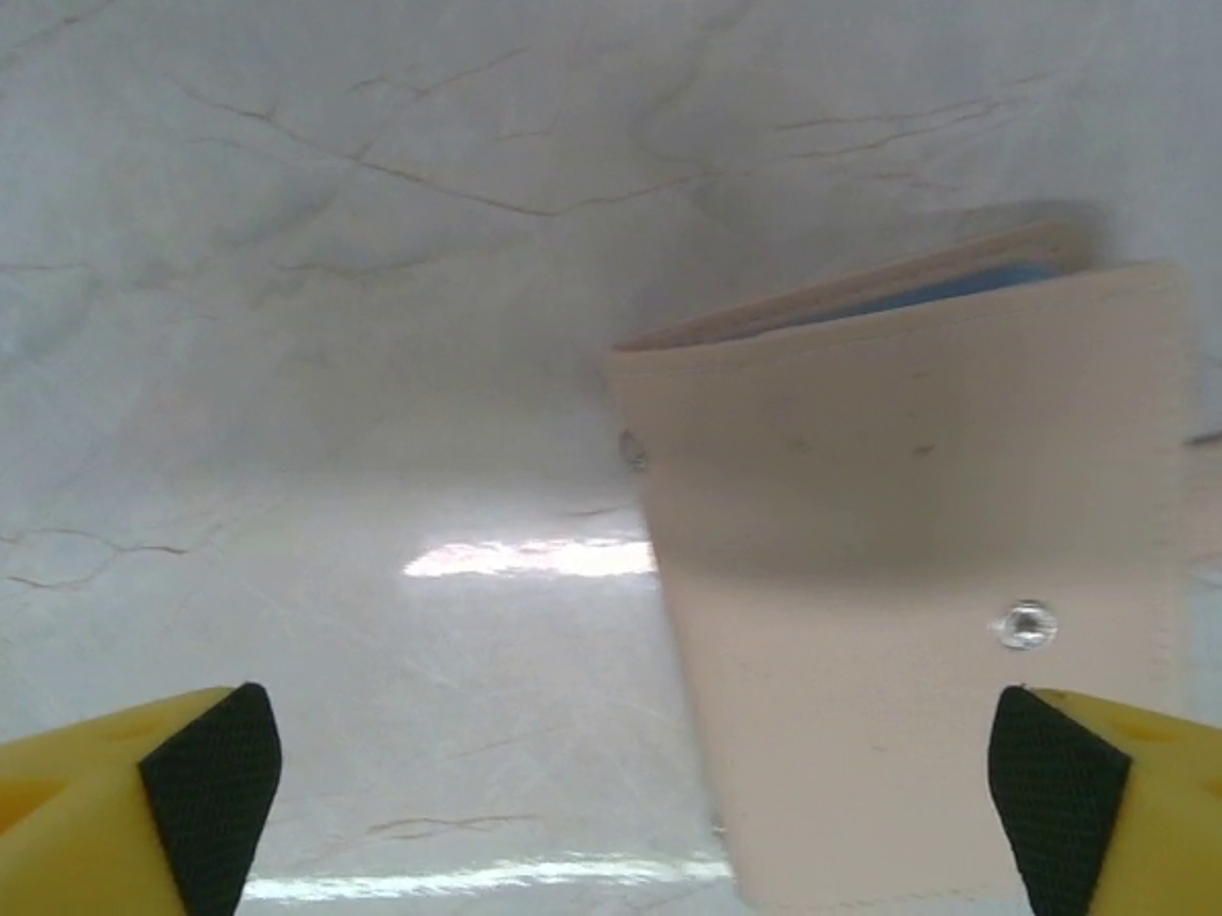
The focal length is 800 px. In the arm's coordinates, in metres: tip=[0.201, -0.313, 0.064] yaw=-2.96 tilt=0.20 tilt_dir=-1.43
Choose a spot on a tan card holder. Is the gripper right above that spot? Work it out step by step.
Tan card holder: pixel (886, 466)
Spot straight below the gripper: (628, 563)
Offset right in the image ~ 0.037 m
Offset up in the image ~ 0.024 m
Image right, in the arm's axes = (cos(yaw), sin(yaw)) = (cos(-2.96), sin(-2.96)) = (-0.984, -0.181)
Image up, in the arm's axes = (-sin(yaw), cos(yaw)) = (0.181, -0.984)
Move = offset right * image right + offset up * image up = 0.037 * (-0.984, -0.181) + 0.024 * (0.181, -0.984) = (-0.032, -0.030) m
Target = tip + move = (0.201, -0.313) + (-0.032, -0.030) = (0.169, -0.343) m
Length of the move = sqrt((-0.032)**2 + (-0.030)**2) = 0.044 m
Lined up (within 0.02 m)? 0.044 >= 0.02, so no
